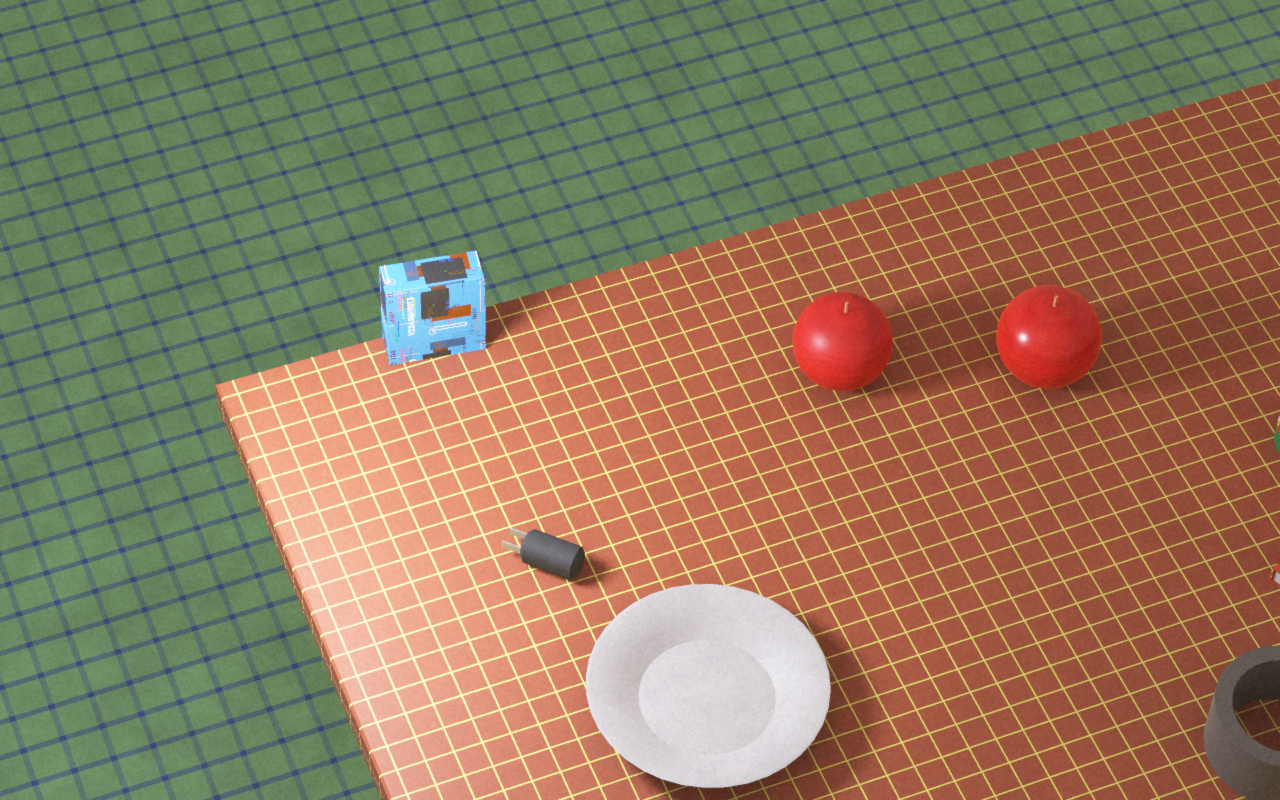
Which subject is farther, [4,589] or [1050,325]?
[4,589]

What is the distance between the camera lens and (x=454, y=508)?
247.7cm

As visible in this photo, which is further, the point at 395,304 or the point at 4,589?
the point at 4,589

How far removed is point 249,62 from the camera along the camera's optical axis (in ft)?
12.97

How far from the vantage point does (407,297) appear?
2.50m

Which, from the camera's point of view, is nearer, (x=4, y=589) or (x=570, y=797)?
(x=570, y=797)

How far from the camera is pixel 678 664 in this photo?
7.847 feet

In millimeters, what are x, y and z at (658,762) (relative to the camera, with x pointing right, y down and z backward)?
(13, 246, -2328)

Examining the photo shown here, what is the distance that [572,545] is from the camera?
7.970ft

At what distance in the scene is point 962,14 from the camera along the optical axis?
4.03 metres

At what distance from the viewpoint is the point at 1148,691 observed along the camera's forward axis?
2393mm

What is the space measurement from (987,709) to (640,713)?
241 mm

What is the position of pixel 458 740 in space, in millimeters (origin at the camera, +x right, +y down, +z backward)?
(-124, 233, -2353)

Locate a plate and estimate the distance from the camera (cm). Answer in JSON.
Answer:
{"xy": [708, 685], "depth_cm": 238.2}

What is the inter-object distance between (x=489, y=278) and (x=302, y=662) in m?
0.54

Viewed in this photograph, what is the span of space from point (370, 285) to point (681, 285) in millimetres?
1177

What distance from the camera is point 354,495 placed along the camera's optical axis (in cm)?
248.2

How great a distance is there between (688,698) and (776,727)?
0.07 m
